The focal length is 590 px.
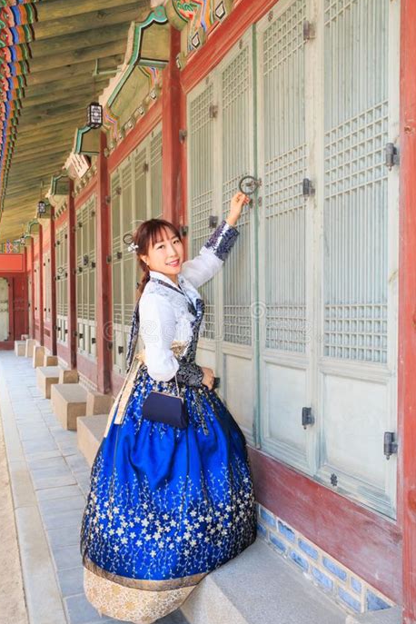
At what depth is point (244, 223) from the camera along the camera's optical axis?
2.98m

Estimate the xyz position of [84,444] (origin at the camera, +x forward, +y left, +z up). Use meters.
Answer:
(5.14, 1.07, -1.16)

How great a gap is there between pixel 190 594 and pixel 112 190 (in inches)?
179

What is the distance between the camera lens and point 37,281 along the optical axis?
15.3 metres

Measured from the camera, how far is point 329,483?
2.29 metres

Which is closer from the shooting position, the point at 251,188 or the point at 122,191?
the point at 251,188

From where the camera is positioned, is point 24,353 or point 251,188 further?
point 24,353

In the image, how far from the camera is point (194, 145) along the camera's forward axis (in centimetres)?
364

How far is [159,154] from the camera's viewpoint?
4.46 metres

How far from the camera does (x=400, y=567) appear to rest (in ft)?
6.07

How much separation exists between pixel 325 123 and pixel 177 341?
1.06 m

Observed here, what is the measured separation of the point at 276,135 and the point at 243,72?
0.51 metres

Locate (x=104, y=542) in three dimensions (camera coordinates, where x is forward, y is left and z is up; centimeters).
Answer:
(241, 42, -94)

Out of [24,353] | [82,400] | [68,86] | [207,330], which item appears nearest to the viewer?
[207,330]

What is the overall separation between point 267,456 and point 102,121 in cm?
353

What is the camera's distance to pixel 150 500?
237 centimetres

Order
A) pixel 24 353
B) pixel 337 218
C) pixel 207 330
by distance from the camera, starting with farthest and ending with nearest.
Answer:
pixel 24 353 > pixel 207 330 > pixel 337 218

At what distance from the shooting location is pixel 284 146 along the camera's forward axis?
259 centimetres

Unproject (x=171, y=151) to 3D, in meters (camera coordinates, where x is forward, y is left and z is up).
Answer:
(3.87, 0.24, 1.05)

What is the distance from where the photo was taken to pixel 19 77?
4.70 m

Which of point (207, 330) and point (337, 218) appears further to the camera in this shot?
point (207, 330)

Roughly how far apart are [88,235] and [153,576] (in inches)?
231

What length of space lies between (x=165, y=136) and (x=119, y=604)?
283 centimetres
